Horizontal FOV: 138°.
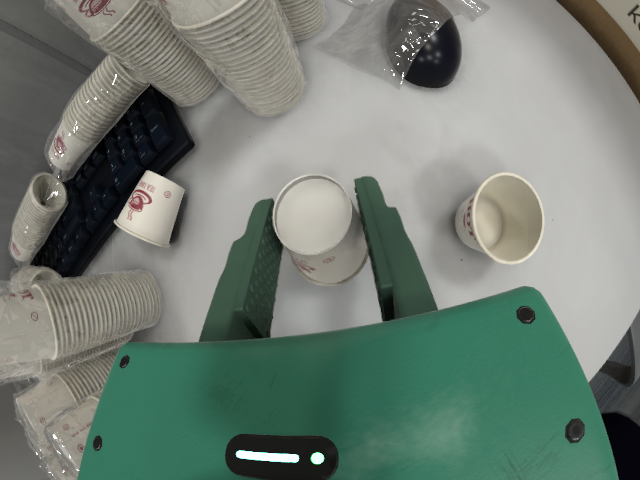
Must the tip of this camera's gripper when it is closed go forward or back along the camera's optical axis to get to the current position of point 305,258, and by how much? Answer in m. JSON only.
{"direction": "back", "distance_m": 0.035}

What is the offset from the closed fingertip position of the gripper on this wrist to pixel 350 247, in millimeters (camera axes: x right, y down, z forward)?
(15, 28, -28)

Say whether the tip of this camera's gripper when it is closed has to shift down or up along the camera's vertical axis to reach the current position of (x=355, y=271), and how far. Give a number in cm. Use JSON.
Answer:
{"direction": "down", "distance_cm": 4.2}

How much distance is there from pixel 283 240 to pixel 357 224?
0.034 metres

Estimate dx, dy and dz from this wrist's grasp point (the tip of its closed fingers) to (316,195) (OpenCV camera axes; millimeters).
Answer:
(0, 5, -29)

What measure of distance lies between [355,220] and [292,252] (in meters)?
0.030

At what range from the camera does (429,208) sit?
0.170 m

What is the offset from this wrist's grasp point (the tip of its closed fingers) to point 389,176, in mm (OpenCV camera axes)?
(49, -19, 30)

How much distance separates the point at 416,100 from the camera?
6.74 inches

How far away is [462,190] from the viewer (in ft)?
0.546

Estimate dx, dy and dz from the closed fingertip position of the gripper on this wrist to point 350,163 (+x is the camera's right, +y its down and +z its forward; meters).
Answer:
(0.022, -0.029, 0.034)

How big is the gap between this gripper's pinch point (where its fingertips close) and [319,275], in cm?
4.4

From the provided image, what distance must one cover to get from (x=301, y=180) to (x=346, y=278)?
0.060 m

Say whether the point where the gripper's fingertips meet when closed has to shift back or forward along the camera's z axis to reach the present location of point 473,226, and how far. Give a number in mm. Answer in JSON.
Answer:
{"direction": "back", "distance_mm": 22}

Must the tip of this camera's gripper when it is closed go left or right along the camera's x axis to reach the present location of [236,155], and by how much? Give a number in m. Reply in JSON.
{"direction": "left", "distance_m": 0.064}

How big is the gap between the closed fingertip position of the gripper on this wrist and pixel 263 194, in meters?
0.060

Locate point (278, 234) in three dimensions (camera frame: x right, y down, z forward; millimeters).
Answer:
(-17, -2, 109)

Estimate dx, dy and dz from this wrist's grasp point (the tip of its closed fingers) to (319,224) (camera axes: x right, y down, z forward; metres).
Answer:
(0.001, 0.018, -0.033)

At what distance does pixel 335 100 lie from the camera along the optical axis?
0.180 metres

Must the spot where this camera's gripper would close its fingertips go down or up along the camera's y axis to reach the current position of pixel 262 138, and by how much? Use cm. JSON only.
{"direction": "up", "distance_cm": 5.3}
